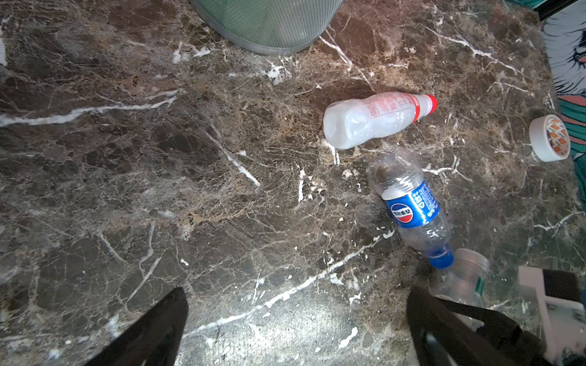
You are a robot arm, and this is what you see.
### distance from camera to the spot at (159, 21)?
I'd say 253 millimeters.

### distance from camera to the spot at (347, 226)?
I'd say 303 millimeters.

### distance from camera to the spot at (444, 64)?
I'd say 406 millimeters.

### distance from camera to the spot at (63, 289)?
I'd say 206 millimeters.

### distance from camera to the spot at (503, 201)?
I'd say 415 millimeters.

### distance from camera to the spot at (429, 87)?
I'd say 386 millimeters.

